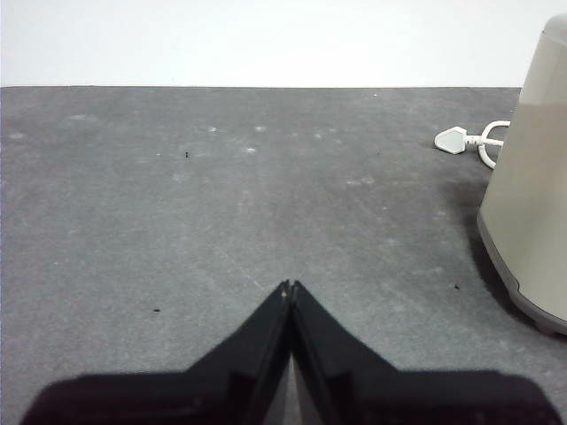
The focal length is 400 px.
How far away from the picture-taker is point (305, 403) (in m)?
0.10

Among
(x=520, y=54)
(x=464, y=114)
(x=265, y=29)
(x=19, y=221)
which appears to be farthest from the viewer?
(x=520, y=54)

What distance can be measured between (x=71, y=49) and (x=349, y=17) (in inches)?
18.21

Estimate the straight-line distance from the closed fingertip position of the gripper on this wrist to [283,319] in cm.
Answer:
3.0

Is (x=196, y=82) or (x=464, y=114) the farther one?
(x=196, y=82)

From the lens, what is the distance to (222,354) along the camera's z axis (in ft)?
0.28

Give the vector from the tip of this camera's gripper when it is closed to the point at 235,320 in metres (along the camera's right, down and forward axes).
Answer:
(-0.037, 0.045, 0.136)

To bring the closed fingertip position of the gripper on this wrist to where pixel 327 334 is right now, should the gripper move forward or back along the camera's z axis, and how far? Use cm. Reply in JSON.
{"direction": "back", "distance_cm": 4.0}

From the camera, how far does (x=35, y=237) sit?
0.34 metres

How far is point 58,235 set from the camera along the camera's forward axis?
33.8 cm

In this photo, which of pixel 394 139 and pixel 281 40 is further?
pixel 281 40

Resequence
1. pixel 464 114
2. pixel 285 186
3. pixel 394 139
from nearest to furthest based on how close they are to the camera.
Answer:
pixel 285 186 < pixel 394 139 < pixel 464 114

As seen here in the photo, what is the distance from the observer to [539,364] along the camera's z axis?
250 mm

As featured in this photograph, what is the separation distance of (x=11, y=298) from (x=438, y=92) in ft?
2.29

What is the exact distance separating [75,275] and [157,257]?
0.190 ft

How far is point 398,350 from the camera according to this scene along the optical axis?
0.26 m

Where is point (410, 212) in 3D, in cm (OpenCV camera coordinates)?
(11.7, -0.1, 39.3)

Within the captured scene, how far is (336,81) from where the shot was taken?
73.9 centimetres

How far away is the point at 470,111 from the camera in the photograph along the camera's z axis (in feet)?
2.13

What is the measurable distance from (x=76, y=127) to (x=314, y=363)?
552 mm

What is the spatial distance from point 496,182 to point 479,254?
0.06 meters

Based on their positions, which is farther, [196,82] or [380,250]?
[196,82]

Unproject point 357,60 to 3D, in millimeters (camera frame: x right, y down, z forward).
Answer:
(120, -274, 725)

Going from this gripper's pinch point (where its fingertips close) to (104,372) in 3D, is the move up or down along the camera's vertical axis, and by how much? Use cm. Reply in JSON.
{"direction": "down", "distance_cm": 6.5}

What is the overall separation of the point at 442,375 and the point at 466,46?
2.649 feet

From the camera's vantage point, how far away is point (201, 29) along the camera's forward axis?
668 millimetres

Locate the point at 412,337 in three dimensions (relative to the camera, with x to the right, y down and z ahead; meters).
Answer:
(0.080, 0.082, 0.264)
